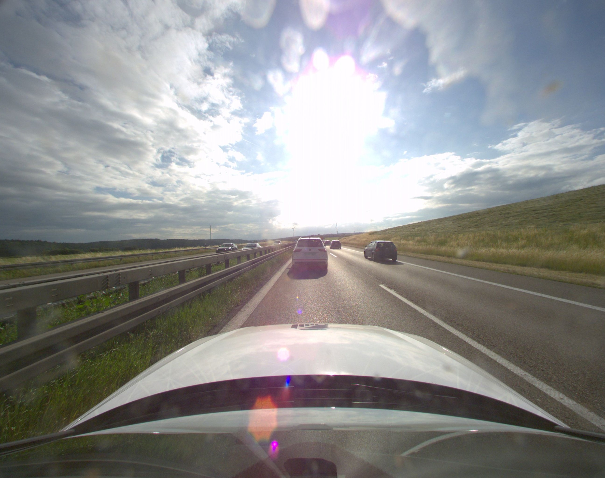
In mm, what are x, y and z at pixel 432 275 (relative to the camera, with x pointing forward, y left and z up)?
(9214, -5115, -1527)

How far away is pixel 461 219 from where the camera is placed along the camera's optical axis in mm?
73426

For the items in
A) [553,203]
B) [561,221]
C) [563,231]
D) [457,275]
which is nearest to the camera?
[457,275]

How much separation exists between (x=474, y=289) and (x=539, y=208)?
6772cm

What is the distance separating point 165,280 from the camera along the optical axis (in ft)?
16.3

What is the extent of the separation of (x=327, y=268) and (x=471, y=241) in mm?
25857

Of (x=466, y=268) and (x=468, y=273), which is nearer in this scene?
(x=468, y=273)

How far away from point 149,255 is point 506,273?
2795 centimetres

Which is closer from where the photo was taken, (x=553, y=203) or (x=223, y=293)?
(x=223, y=293)

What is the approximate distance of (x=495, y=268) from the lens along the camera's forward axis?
11435 millimetres

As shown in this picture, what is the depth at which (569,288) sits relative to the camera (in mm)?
6895

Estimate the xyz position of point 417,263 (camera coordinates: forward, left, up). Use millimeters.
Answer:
(13883, -6776, -1588)

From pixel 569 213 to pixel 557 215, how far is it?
4.40ft

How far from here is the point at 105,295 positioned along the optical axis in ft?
10.6

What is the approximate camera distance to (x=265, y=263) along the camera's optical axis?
35.9 feet

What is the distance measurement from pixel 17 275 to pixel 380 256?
21.1m

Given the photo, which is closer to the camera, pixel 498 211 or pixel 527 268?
pixel 527 268

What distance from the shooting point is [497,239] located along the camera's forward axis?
981 inches

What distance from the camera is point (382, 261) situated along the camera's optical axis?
15.2m

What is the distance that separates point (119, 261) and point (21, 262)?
19.7 feet

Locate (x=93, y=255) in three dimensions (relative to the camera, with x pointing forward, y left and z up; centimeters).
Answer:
(1844, 1738, -143)

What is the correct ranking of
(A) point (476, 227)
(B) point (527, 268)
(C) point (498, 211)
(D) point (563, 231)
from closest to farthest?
(B) point (527, 268)
(D) point (563, 231)
(A) point (476, 227)
(C) point (498, 211)

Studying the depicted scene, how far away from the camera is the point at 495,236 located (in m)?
28.6
